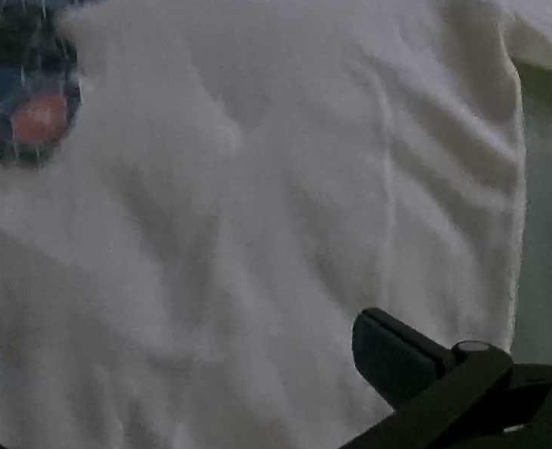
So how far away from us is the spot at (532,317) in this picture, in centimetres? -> Approximately 18.1 centimetres.
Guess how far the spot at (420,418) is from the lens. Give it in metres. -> It's about 0.074 metres away.
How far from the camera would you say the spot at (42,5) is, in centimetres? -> It's 21.5 centimetres away.
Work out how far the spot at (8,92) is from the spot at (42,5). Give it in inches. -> 2.0 inches
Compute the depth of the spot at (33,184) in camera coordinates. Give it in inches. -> That's 6.8 inches.
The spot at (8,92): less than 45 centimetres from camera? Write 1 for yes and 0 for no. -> 1
